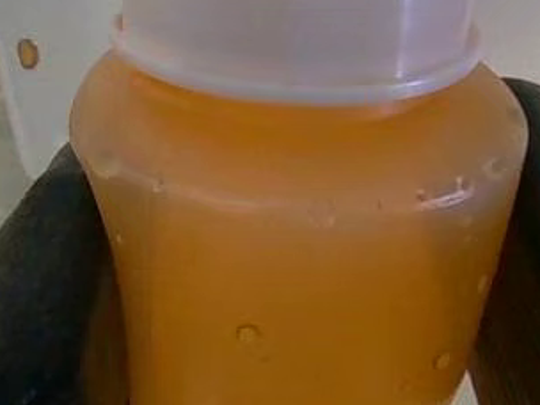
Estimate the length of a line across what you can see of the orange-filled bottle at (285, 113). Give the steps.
True span ≈ 4.3 cm
Endpoints: (73, 113), (521, 113)
Span in the image = 521 − 73 = 448 px
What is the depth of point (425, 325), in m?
0.066
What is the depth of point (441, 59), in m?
0.062
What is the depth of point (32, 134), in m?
0.324
